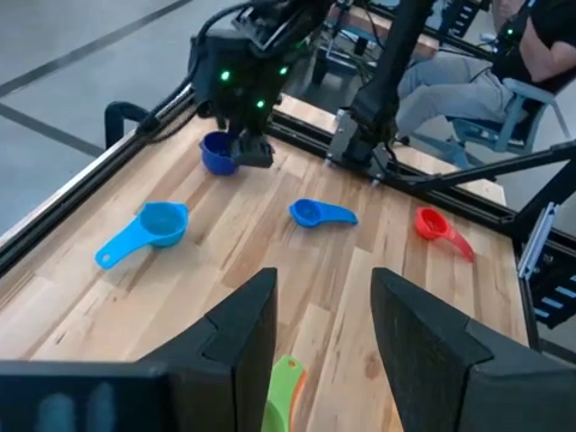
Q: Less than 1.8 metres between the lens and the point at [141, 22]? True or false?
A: False.
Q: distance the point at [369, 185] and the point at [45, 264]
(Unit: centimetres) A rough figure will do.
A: 58
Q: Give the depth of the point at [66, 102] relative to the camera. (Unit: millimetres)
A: 2038
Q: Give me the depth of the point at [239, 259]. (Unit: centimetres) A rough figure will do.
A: 58
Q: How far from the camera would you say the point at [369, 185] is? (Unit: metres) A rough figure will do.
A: 0.80
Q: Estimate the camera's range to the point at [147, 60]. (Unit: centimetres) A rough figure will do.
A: 254
